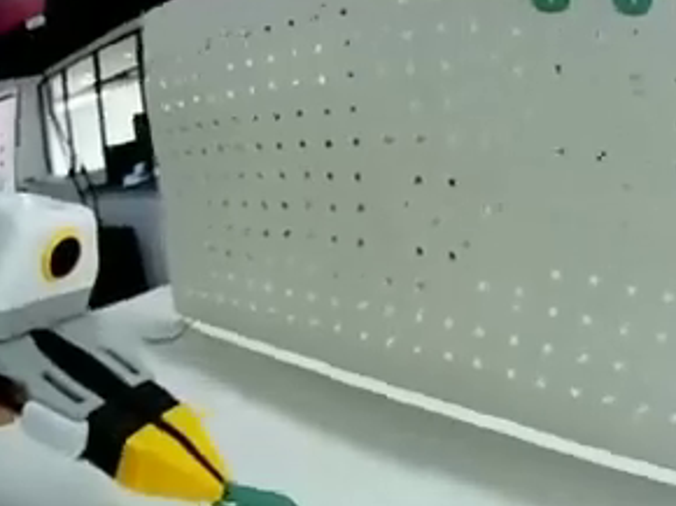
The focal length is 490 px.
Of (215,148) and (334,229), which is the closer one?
(334,229)

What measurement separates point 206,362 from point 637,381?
1.262 ft

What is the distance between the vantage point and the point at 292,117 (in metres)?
0.396

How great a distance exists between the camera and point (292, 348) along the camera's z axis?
1.519 feet

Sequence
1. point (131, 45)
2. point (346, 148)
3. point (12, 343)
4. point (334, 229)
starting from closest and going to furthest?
point (12, 343)
point (346, 148)
point (334, 229)
point (131, 45)

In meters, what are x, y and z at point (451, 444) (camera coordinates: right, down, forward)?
(0.085, 0.136, 0.333)

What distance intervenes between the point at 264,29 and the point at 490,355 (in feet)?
1.041

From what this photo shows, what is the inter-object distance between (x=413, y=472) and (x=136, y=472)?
192 mm

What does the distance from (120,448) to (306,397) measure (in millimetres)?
234

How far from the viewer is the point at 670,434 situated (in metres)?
0.263

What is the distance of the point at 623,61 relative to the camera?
0.791 ft

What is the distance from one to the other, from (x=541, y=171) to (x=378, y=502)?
0.754 feet

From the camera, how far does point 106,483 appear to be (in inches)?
11.22

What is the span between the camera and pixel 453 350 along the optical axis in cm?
35.8

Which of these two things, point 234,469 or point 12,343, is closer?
point 12,343

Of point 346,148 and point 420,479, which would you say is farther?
point 346,148

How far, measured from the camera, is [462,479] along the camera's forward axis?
29.4 cm

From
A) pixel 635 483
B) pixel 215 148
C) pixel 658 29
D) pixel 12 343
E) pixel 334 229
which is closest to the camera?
pixel 12 343

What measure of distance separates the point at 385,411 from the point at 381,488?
9.2 centimetres

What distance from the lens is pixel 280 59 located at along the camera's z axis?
0.387 m

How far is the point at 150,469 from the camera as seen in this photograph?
0.185 meters

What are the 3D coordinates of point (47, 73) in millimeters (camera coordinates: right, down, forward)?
(-3638, -2485, 5313)

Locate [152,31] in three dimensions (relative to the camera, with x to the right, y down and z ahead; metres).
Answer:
(-0.192, -0.249, 0.473)
